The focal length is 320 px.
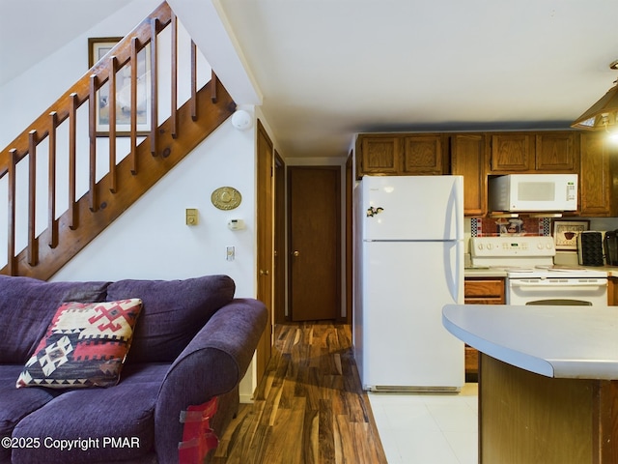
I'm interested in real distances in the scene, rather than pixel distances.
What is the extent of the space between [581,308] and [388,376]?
152 cm

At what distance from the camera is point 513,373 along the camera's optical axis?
3.51 feet

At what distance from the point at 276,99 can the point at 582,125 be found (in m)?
1.89

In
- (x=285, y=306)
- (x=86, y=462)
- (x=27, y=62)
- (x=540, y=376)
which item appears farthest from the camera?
(x=285, y=306)

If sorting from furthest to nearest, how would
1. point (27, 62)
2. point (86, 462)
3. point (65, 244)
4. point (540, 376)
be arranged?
point (27, 62), point (65, 244), point (86, 462), point (540, 376)

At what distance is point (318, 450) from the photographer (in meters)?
1.80

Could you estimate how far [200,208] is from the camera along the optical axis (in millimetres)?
2273

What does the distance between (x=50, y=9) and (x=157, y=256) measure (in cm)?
268

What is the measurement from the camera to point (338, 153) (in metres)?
4.20

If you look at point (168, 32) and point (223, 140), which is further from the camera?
point (168, 32)

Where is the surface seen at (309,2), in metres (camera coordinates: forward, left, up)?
(1.40, 0.00, 1.00)

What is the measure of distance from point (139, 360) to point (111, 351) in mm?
255

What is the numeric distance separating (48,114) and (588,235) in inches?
179

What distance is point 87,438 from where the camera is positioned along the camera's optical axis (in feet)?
3.97

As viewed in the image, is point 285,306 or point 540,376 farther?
point 285,306

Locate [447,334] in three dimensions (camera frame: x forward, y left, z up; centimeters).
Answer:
(245, -106, -79)

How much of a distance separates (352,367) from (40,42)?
4246mm

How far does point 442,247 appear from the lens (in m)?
2.46

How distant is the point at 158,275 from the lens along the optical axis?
227 cm

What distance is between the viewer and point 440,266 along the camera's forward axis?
8.07 feet

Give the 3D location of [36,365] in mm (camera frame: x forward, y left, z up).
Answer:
(1515, 1286, -631)

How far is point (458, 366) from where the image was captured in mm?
2467

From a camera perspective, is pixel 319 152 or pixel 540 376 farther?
pixel 319 152
